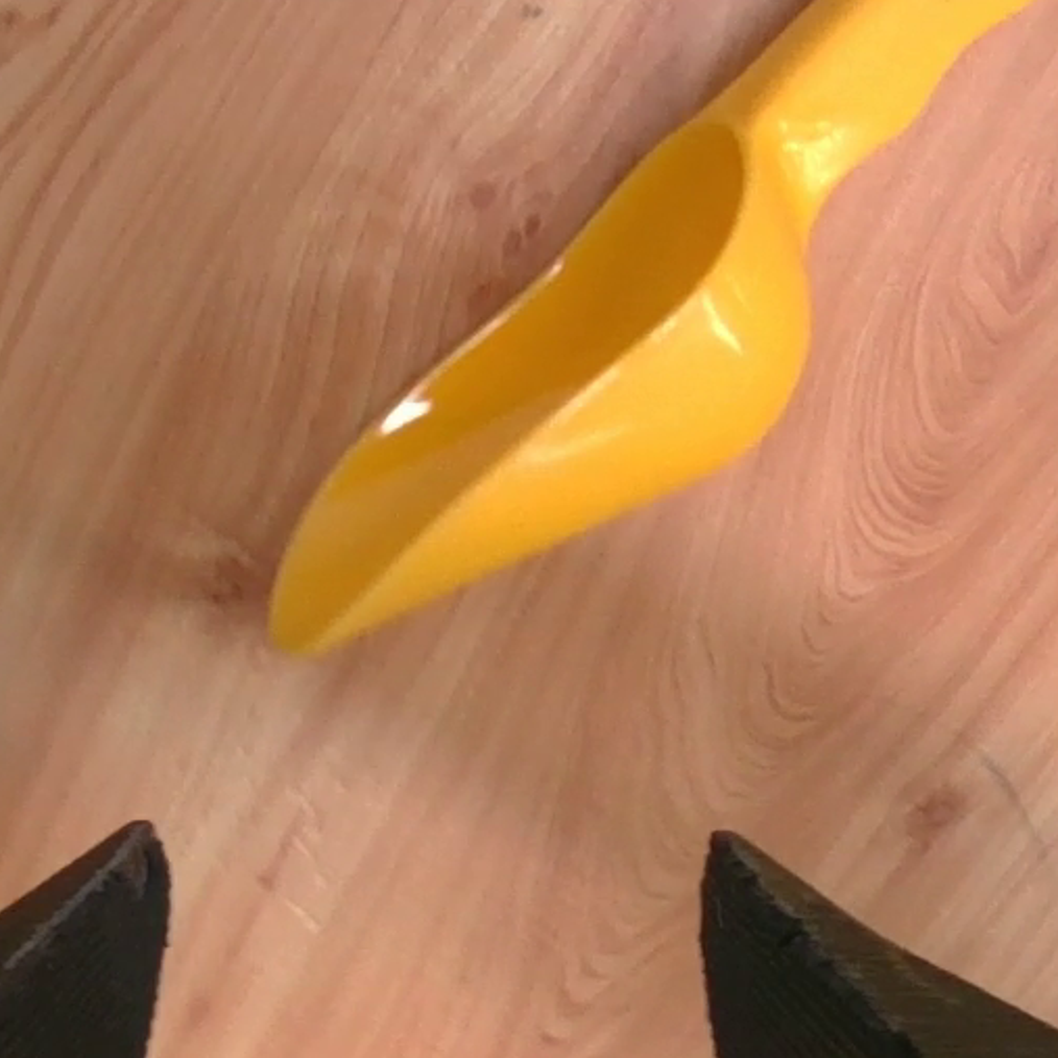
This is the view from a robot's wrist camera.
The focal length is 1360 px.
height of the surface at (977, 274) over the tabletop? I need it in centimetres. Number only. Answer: 0.0
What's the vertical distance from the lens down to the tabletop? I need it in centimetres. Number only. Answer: 28.0
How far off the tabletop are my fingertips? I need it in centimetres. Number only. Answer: 14.7
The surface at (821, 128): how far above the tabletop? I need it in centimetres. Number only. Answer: 3.8
